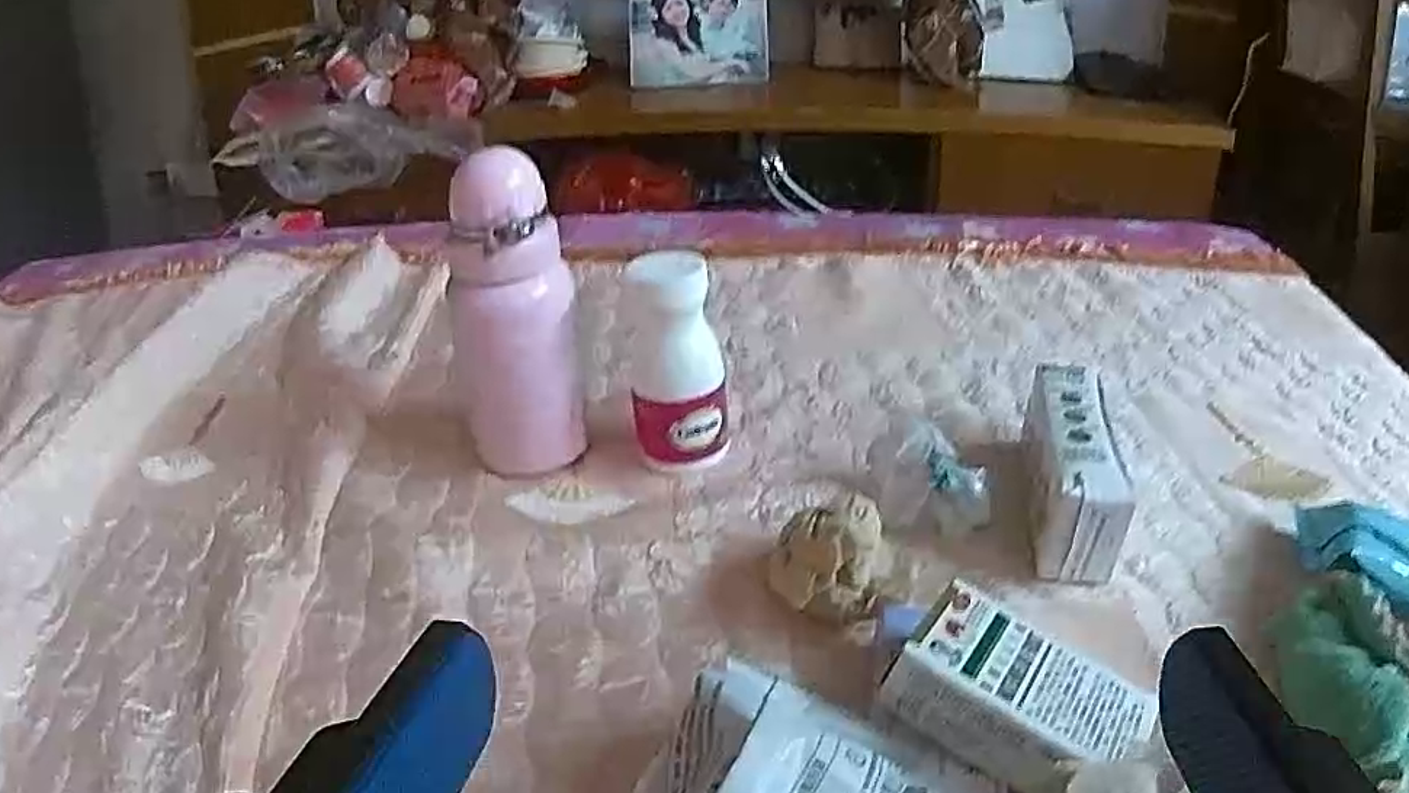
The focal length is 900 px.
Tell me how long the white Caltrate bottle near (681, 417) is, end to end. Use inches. 4.4 inches.
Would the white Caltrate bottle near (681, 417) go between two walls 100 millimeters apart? Yep.
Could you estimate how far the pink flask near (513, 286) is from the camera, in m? 0.412 meters.
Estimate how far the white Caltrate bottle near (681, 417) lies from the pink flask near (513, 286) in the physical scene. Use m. 0.107 meters.
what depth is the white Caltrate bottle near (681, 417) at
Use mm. 447 millimeters.
